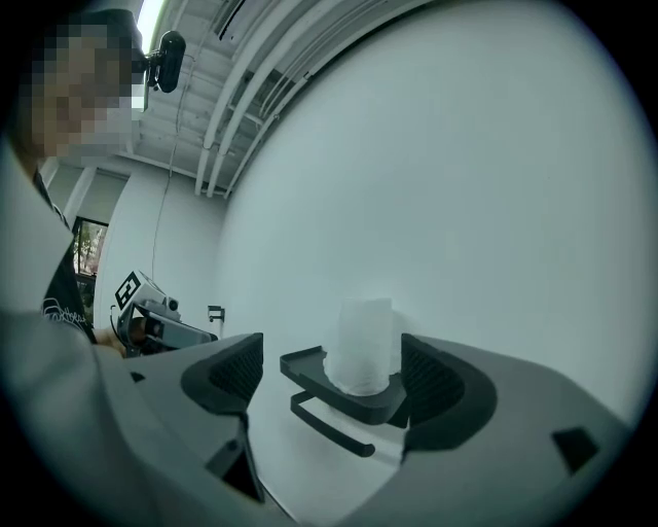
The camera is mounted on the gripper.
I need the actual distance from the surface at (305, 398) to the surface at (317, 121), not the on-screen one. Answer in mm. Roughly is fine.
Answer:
835
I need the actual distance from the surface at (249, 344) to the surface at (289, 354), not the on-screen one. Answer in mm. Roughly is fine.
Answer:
180
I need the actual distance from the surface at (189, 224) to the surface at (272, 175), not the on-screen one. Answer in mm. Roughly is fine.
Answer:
1854
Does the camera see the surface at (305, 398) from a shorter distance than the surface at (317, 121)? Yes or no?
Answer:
yes
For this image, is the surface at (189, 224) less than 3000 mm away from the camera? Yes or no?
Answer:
yes
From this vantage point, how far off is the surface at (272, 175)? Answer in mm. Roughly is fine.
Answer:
697
